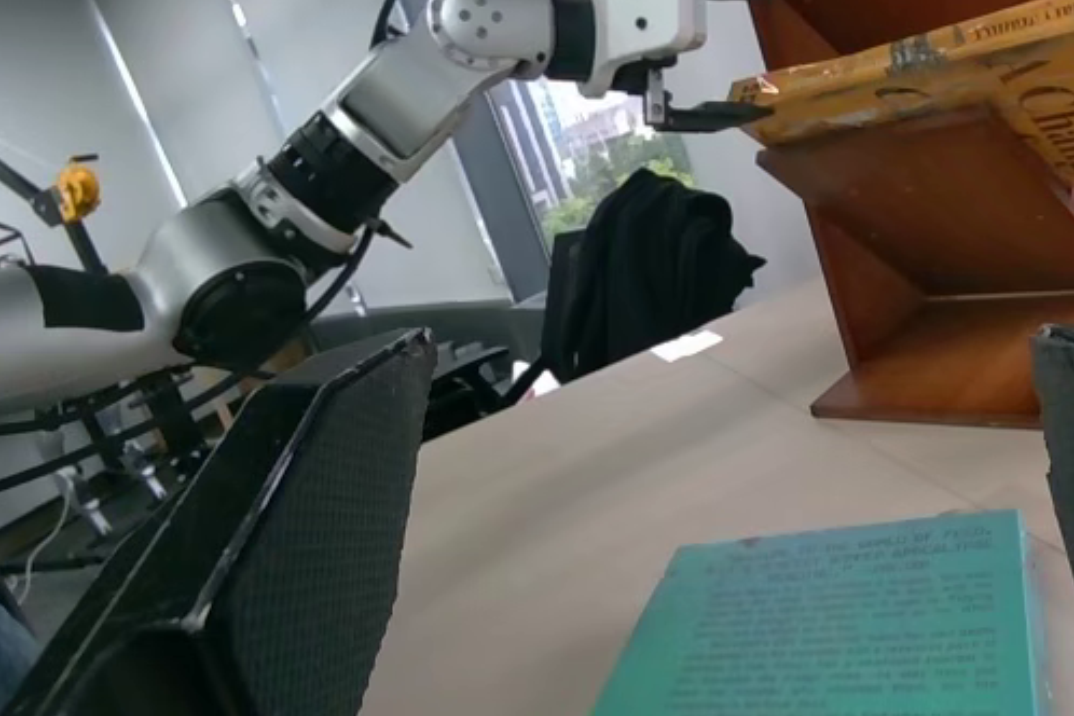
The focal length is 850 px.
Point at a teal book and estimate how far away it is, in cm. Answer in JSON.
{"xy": [868, 654], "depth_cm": 28.8}
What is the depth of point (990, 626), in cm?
28.0
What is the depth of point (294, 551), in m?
0.066
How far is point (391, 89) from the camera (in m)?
0.399
